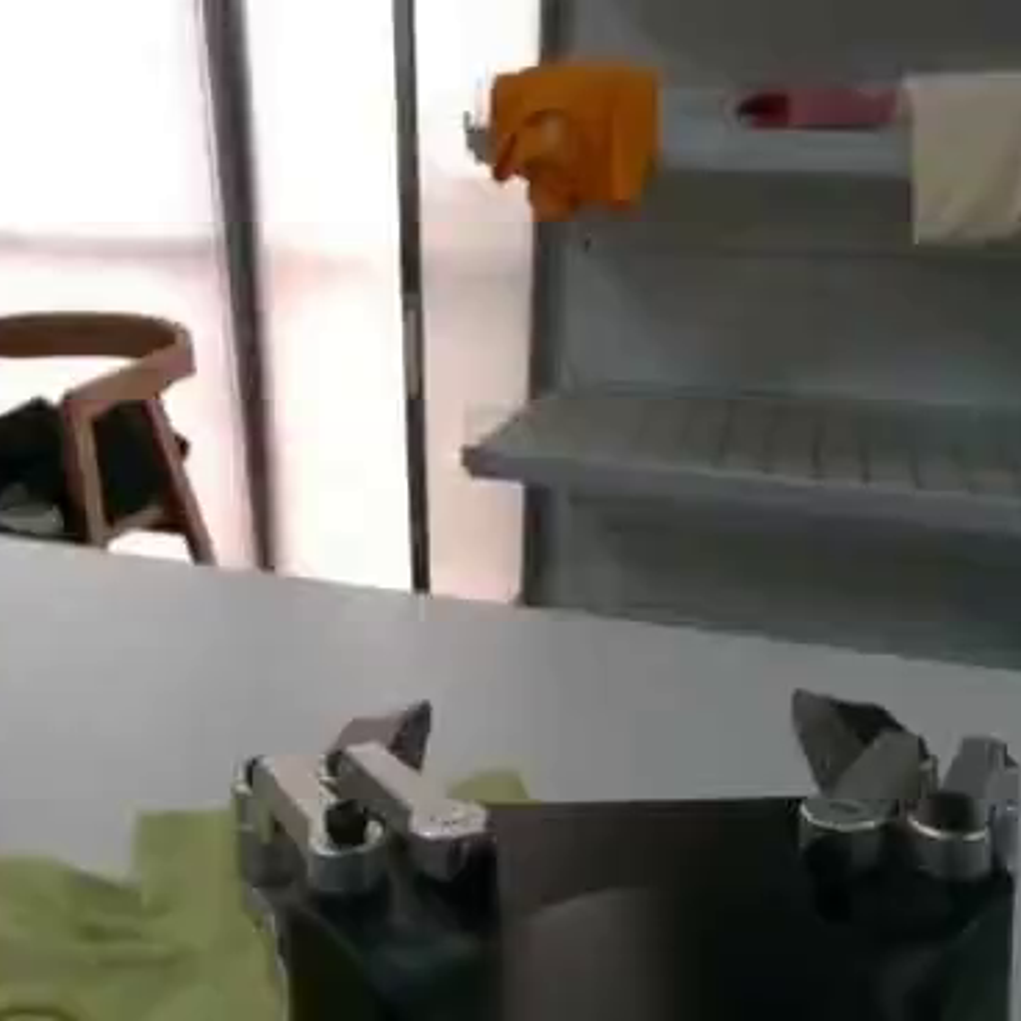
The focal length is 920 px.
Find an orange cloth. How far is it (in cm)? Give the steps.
Pixel: (575, 112)
Opposite edges: (495, 142), (656, 142)
Apparent size = 656 − 495 = 161 px
True size ≈ 17.3 cm
Depth = focal length × true size / apparent size = 920 × 17.3 / 161 = 98.9 cm
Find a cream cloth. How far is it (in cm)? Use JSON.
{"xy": [1019, 131], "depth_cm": 87.1}
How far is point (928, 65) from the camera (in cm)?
120.9
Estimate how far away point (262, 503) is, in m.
1.936
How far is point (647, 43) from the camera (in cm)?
128.3
